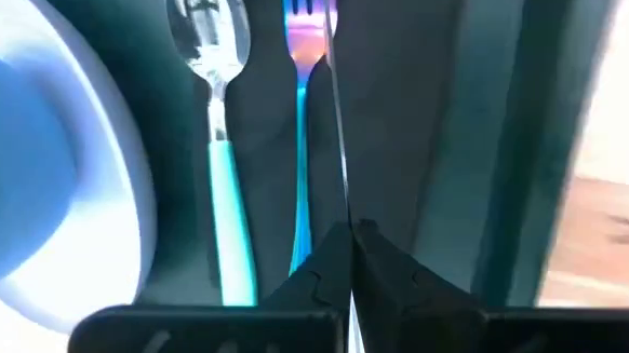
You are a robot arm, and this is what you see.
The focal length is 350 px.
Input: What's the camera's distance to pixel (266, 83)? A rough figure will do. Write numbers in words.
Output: Seventeen centimetres.
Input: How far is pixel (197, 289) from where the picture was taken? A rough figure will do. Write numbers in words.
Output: Twenty-three centimetres.
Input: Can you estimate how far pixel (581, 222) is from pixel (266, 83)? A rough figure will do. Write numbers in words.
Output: Fifteen centimetres.
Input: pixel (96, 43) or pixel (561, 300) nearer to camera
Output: Pixel (561, 300).
